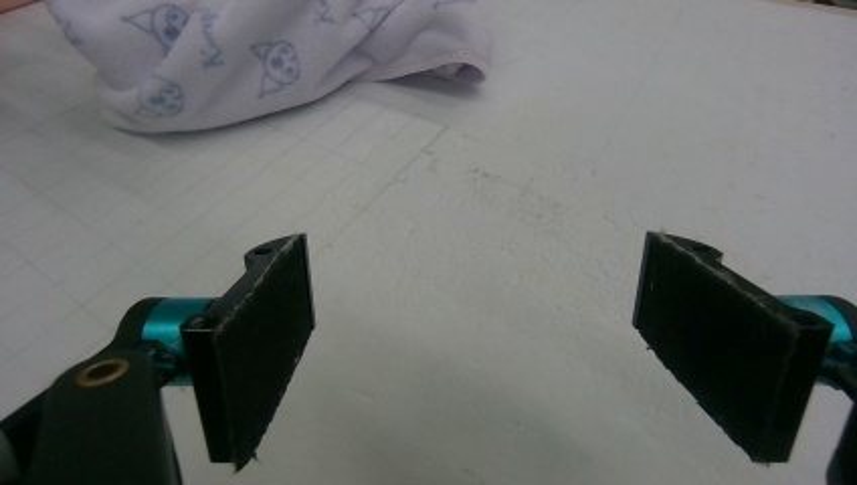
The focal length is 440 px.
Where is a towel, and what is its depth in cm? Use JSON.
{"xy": [207, 63], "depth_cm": 20.5}
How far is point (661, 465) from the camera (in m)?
0.122
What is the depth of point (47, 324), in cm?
15.7
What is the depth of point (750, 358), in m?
0.068
